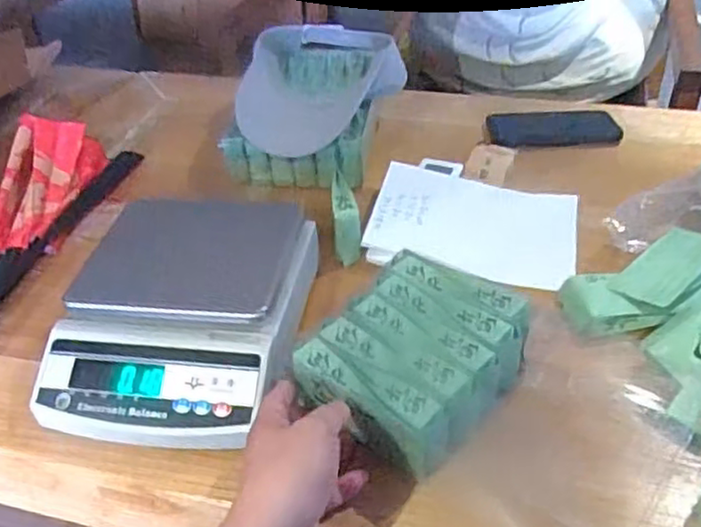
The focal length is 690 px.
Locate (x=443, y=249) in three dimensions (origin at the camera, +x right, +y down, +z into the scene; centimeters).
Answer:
(9.6, -1.4, 70.6)

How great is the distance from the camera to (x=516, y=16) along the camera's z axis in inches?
56.35

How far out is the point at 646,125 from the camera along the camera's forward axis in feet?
2.936

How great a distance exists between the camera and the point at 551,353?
1.968 feet

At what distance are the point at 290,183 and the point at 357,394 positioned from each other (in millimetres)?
372

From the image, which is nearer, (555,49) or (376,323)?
(376,323)

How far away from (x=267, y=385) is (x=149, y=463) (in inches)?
4.38

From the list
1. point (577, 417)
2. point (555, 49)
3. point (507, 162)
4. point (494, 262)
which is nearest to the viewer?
point (577, 417)

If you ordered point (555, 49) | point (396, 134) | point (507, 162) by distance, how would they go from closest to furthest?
point (507, 162) → point (396, 134) → point (555, 49)

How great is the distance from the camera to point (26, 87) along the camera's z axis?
104.9 centimetres

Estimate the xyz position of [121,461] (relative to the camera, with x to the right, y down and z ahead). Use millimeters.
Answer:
(-181, 157, 543)

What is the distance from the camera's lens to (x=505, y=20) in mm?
1438

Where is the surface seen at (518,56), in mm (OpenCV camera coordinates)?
(354, -437, 1450)

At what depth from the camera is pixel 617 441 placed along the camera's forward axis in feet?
1.745

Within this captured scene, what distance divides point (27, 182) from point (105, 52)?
47.99 inches

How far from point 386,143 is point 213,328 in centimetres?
41.9

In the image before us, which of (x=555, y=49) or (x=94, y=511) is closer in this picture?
(x=94, y=511)

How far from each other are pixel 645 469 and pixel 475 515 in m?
0.138

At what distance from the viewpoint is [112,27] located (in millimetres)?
1844

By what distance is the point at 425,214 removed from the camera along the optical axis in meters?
0.735

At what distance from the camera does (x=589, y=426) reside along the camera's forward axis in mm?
542

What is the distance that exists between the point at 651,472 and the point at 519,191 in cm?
36.1

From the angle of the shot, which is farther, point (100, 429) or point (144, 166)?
point (144, 166)
